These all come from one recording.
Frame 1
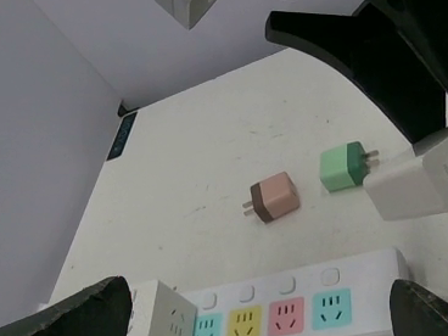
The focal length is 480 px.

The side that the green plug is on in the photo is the right.
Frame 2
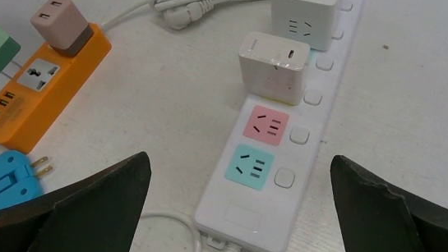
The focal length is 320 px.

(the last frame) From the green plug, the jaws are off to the right as seen in the photo.
